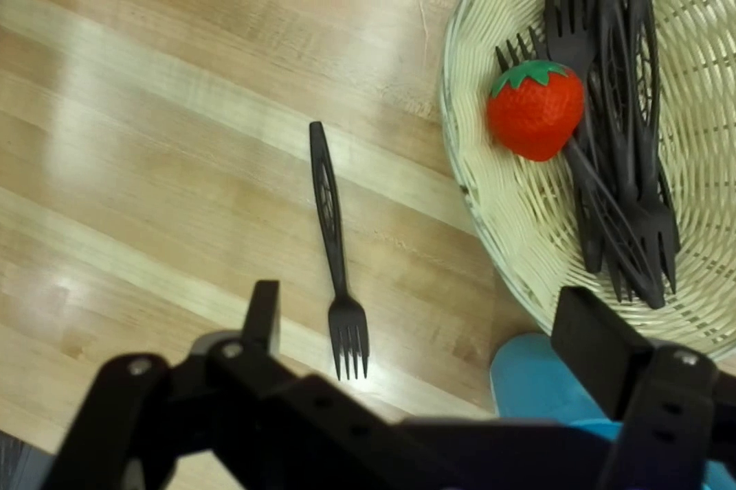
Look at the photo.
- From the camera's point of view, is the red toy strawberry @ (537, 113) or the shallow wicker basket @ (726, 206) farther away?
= shallow wicker basket
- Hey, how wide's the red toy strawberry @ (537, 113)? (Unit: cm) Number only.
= 4.5
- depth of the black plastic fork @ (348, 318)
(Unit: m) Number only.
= 0.337
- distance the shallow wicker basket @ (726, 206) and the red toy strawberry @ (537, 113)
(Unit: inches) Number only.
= 5.2
